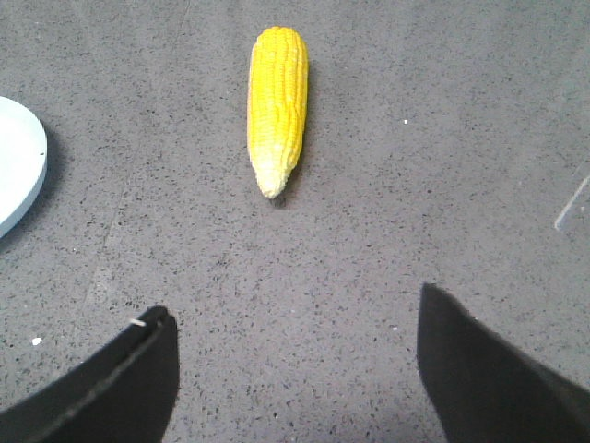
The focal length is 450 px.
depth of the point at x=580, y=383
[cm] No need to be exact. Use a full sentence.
In camera coordinates, the point at x=580, y=383 has a depth of 27 cm.
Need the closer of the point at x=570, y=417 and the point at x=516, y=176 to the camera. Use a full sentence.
The point at x=570, y=417 and the point at x=516, y=176 differ in depth, and the closer of them is the point at x=570, y=417.
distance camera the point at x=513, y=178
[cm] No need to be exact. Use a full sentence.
The distance between the lens and the point at x=513, y=178 is 36 cm.
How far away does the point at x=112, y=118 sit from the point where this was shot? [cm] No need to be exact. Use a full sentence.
The camera sees the point at x=112, y=118 at a depth of 40 cm.
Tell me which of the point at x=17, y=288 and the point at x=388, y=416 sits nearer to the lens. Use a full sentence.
Of the point at x=17, y=288 and the point at x=388, y=416, the one in front from the camera's view is the point at x=388, y=416.
